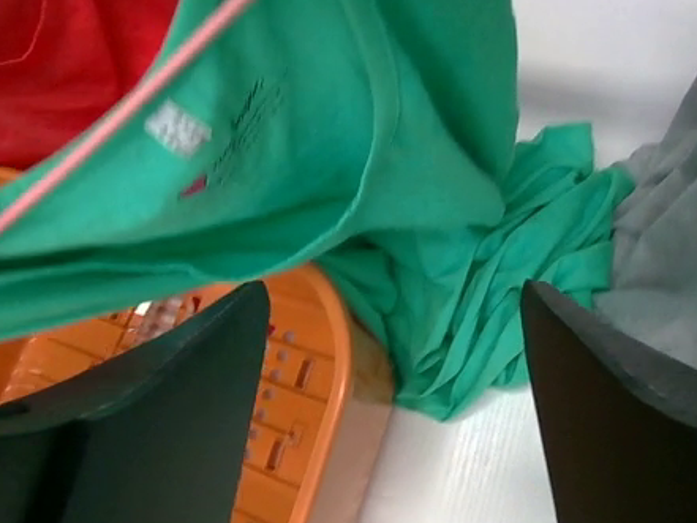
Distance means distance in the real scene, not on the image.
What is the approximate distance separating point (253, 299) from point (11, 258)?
0.13 meters

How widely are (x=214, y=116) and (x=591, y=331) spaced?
14.7cm

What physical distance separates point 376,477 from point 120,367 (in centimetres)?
41.0

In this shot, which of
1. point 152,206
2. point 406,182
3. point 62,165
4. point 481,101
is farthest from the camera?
point 406,182

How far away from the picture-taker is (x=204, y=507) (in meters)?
0.11

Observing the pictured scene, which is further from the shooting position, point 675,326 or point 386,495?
point 386,495

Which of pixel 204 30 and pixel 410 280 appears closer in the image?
pixel 204 30

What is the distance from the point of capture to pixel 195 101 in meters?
0.20

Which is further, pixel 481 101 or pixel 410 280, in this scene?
pixel 410 280

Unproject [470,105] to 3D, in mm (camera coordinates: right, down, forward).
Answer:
(53, -68, 261)

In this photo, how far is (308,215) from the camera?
291 mm

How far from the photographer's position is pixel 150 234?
0.24 meters

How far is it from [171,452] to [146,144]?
0.14m

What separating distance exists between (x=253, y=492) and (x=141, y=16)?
16.84 inches

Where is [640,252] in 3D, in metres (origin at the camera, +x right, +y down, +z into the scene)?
(0.188, -0.006, 0.383)

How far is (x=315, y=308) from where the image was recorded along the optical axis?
1.655ft

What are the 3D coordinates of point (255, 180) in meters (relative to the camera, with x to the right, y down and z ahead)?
(-0.037, -0.032, 0.249)

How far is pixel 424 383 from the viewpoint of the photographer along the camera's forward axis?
0.45 metres

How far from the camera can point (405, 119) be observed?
237 mm

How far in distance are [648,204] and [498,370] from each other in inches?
5.92

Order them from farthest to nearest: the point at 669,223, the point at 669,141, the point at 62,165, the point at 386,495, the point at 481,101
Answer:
the point at 386,495 > the point at 669,141 > the point at 669,223 > the point at 481,101 > the point at 62,165

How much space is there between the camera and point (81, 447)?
68 millimetres

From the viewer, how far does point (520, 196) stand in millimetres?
423
